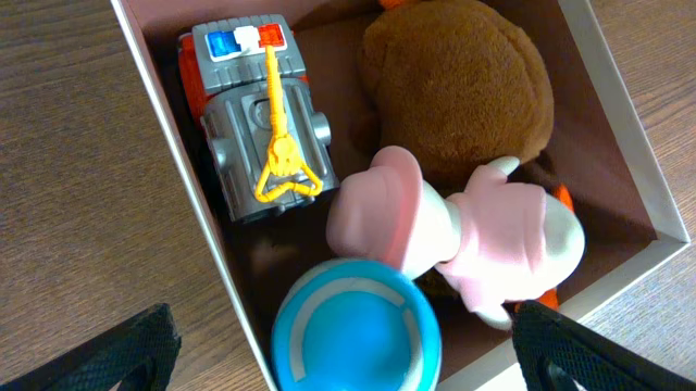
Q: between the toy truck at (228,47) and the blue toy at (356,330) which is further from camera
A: My answer is the toy truck.
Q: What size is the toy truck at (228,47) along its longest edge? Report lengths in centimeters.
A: Roughly 7.8 cm at its longest.
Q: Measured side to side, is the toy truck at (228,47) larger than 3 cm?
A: Yep.
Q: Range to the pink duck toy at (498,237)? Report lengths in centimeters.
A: I'd say 14.6 cm.
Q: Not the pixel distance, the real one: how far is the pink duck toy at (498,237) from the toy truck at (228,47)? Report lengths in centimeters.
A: roughly 13.1 cm
